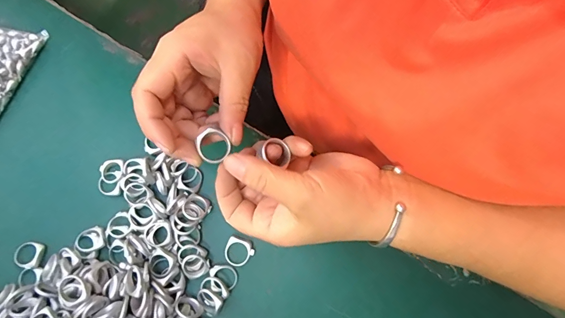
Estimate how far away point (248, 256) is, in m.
0.29
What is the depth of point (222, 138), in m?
0.23
